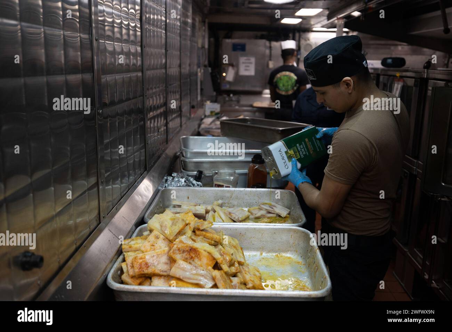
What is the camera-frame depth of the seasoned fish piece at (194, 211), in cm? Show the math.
Edges: (166, 209), (206, 216)
Actual size across the view: about 21.9 cm
Apparent size = sqrt((206 - 166)^2 + (216 - 209)^2) = 41 px
Focal length: about 390 px
Distance from the camera = focal length * actual size / apparent size = 390 * 21.9 / 41 = 208.3 cm
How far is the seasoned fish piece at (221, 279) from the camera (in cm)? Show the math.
Edges: (213, 271), (232, 288)
Actual size across the view: about 9.3 cm
Apparent size = sqrt((232 - 213)^2 + (288 - 271)^2) = 25 px
Distance from the camera = focal length * actual size / apparent size = 390 * 9.3 / 25 = 145.1 cm
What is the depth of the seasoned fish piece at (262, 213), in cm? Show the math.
Edges: (249, 217), (276, 214)
Actual size across the view: about 15.6 cm
Apparent size = sqrt((276 - 249)^2 + (217 - 214)^2) = 27 px
Distance from the camera = focal length * actual size / apparent size = 390 * 15.6 / 27 = 225.3 cm
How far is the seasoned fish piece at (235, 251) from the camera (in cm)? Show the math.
Edges: (225, 235), (241, 264)
Actual size across the view: about 14.5 cm
Apparent size = sqrt((241 - 225)^2 + (264 - 235)^2) = 33 px
Distance from the camera = focal length * actual size / apparent size = 390 * 14.5 / 33 = 171.4 cm
